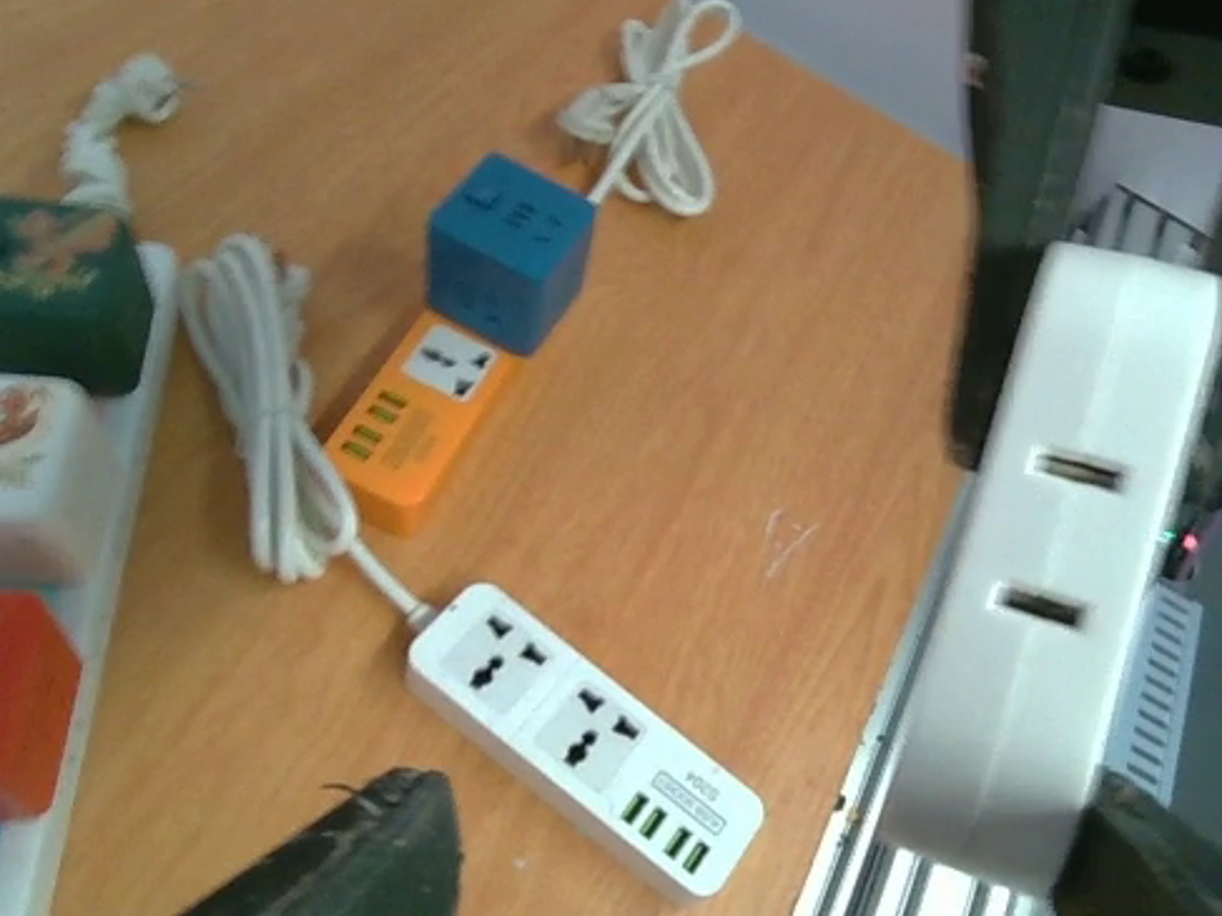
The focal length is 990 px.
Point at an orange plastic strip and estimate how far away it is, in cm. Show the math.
Position in the image: (412, 392)
Endpoints: (365, 389), (459, 451)
Apparent size = √((459 − 365)² + (451 − 389)²) = 113 px
Actual size ≈ 5.2 cm
Depth = focal length × actual size / apparent size = 990 × 5.2 / 113 = 45.6 cm
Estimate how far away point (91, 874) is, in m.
0.349
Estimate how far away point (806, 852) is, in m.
0.434
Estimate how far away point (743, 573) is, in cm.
49.3
